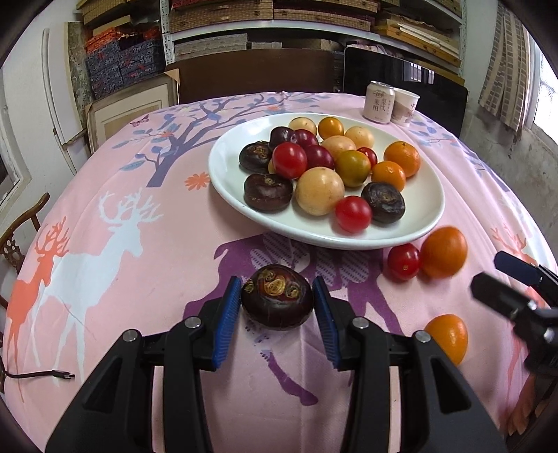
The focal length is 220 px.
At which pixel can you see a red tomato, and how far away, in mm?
[404, 261], 133 mm

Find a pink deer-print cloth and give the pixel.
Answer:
[105,244]

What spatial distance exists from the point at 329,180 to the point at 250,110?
336mm

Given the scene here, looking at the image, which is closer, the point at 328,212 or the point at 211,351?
the point at 211,351

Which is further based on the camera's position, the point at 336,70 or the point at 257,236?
the point at 336,70

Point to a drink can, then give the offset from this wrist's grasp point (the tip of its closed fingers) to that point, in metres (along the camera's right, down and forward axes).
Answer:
(378,102), offset (0.215, -0.301, 0.223)

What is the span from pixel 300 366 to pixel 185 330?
7.7 cm

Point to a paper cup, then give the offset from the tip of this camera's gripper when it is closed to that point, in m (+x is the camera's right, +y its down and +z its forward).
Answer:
[404,106], offset (0.288, -0.309, 0.226)

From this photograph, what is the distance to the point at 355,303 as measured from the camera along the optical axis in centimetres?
13.7

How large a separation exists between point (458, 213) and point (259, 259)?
247 millimetres

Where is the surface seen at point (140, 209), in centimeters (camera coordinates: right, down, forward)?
(-14.8, -2.2, 20.0)

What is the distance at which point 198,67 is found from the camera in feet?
2.667

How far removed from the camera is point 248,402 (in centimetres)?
9.4

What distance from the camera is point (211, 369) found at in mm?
62

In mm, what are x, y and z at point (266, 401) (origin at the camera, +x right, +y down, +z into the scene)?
(-5, 99, 94)

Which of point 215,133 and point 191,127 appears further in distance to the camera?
point 191,127

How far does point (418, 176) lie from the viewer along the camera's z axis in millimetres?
214

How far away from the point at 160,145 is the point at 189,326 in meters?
0.340

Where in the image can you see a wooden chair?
[11, 251]

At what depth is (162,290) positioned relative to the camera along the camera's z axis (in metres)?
0.142

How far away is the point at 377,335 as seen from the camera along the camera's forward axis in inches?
2.65

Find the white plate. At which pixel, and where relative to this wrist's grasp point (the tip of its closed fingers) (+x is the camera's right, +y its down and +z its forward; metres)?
[230, 156], offset (-0.050, -0.115, 0.094)

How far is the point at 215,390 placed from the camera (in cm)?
9.7
